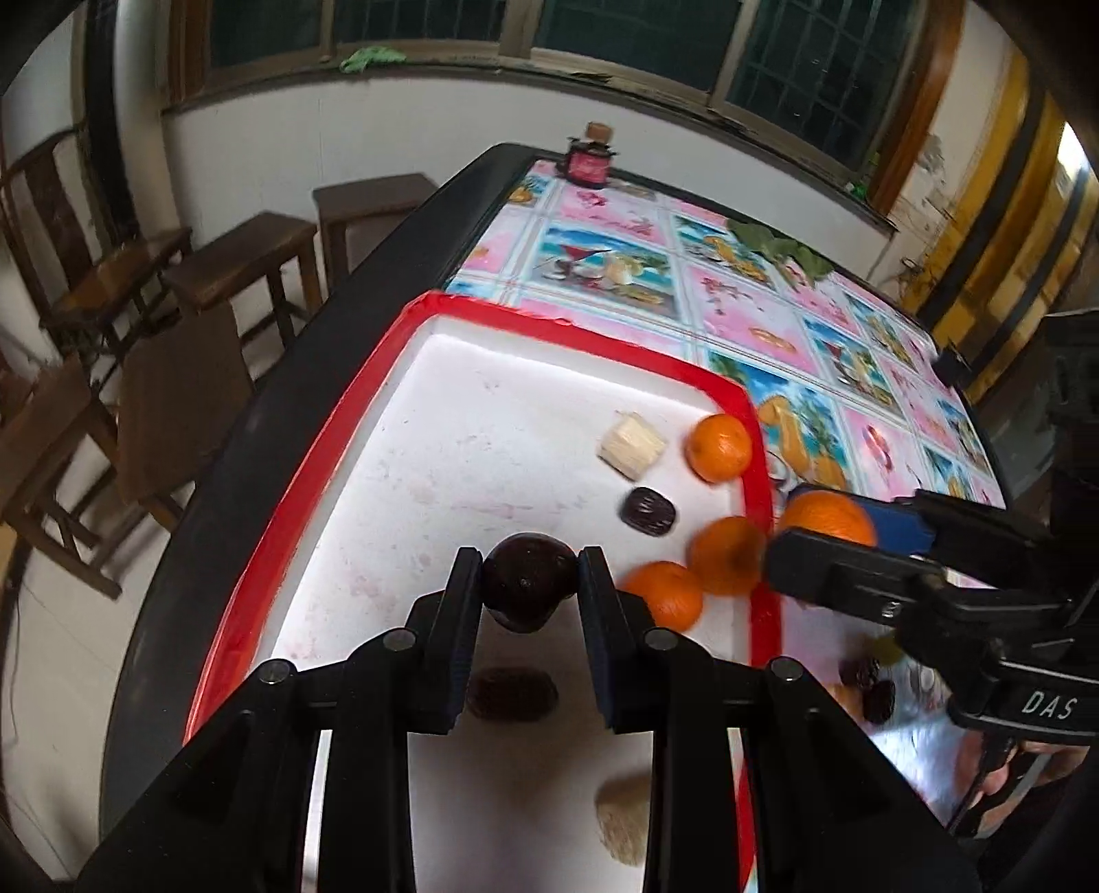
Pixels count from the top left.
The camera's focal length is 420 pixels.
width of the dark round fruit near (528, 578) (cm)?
2.9 cm
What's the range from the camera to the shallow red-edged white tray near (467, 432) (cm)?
20.8 cm
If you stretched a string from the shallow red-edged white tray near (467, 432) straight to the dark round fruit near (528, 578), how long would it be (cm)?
11.0 cm
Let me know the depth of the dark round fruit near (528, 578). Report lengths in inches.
4.4 in
